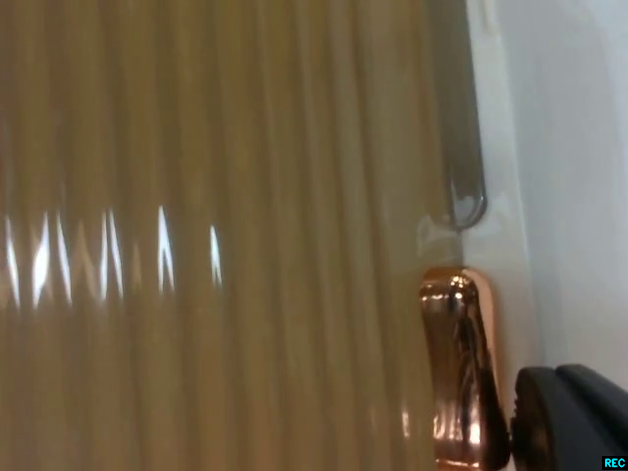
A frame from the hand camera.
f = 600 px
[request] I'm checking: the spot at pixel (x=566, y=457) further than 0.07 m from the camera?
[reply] Yes.
